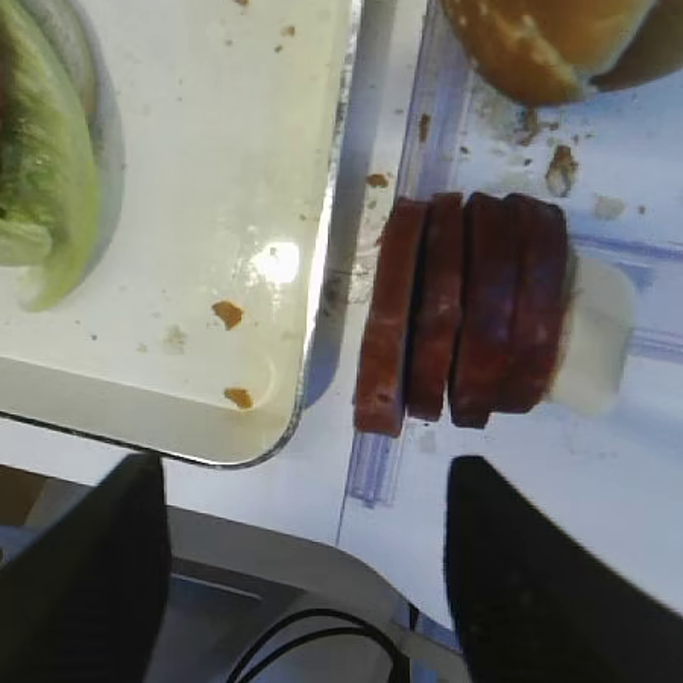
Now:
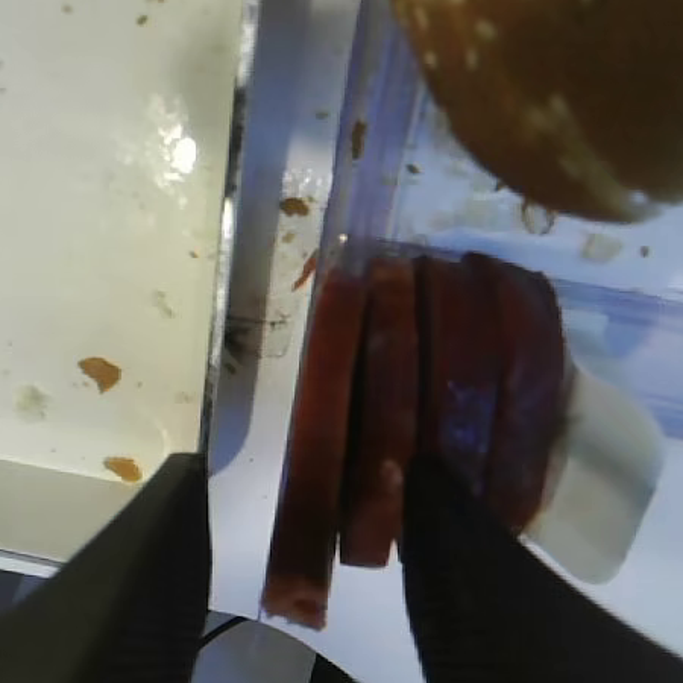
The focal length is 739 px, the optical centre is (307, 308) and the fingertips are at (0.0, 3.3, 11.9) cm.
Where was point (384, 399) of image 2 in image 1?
[440, 264]
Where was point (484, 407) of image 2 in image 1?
[509, 274]
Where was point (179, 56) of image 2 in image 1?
[302, 73]
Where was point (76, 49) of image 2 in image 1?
[232, 70]
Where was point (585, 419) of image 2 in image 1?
[584, 292]
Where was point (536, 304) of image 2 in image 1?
[549, 212]
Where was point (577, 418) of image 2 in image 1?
[579, 292]
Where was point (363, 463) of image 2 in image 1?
[425, 302]
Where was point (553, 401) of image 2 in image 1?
[560, 277]
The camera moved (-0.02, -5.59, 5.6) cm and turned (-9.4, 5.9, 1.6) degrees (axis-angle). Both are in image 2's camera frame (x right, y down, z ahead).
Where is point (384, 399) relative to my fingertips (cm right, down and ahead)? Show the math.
Match in image 1: (440, 264)
Lens distortion: small
Corrected for the turn = (440, 264) rotated by (9.4, -5.9, -1.6) degrees = (362, 139)
Parallax in y = 139 - 399 = -260 px
Pixels from centre = 139 - 308 = -169 px
Depth = (focal length * move down - pixels from centre * move ahead) / parallax = (739 * (-5.59) - (-169) * 5.6) / (-260) = (-4131.01 - (-946.4)) / (-260) = -3184.61 / (-260) = 12.2 cm
Right of the camera = (x - centre x) * depth / focal length = (384 - 307) * 12.2 / 739 = 1.3 cm
Down from the camera = (y - centre y) * depth / focal length = (399 - 308) * 12.2 / 739 = 1.5 cm
From the fingertips = (right, down, depth) - fingertips = (1.3, 1.5, 12.2) - (0.0, 3.3, 11.9) = (1.3, -1.8, 0.3) cm
Would the fingertips close on that exact spot? maybe
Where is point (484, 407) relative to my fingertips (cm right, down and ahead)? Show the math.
Match in image 1: (509, 274)
Lens distortion: small
Corrected for the turn = (509, 274) rotated by (9.4, -5.9, -1.6) degrees = (430, 148)
Parallax in y = 148 - 407 = -259 px
Pixels from centre = 148 - 308 = -160 px
Depth = (focal length * move down - pixels from centre * move ahead) / parallax = (739 * (-5.59) - (-160) * 5.6) / (-259) = (-4131.01 - (-896)) / (-259) = -3235.01 / (-259) = 12.5 cm
Right of the camera = (x - centre x) * depth / focal length = (484 - 307) * 12.5 / 739 = 3.0 cm
Down from the camera = (y - centre y) * depth / focal length = (407 - 308) * 12.5 / 739 = 1.7 cm
From the fingertips = (right, down, depth) - fingertips = (3.0, 1.7, 12.5) - (0.0, 3.3, 11.9) = (3.0, -1.6, 0.6) cm
Would the fingertips close on that exact spot? maybe
